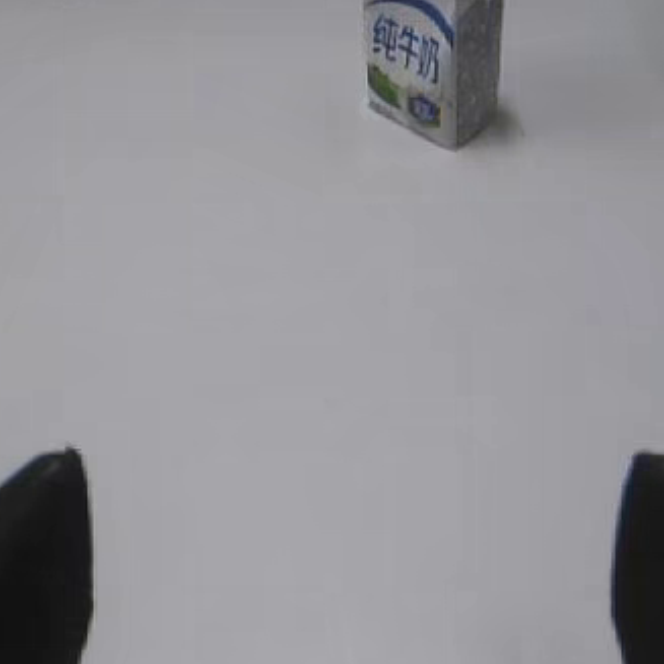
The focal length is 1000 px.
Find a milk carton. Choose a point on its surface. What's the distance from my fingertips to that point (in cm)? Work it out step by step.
Where the fingertips would meet: pixel (343, 522), depth ≈ 12.0 cm
Milk carton: pixel (431, 27), depth ≈ 48.0 cm
Ahead = object depth - fingertip depth = 48.0 - 12.0 = 36.0 cm
Right of the fingertips ≈ 4.9 cm
Down from the fingertips ≈ -14.3 cm
Total distance = sqrt(ahead^2 + right^2 + down^2) = sqrt(36.0^2 + 4.9^2 + (-14.3)^2) = 39.0 cm
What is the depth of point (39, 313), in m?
0.462
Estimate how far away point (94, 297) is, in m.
0.467
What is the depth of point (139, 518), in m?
0.385
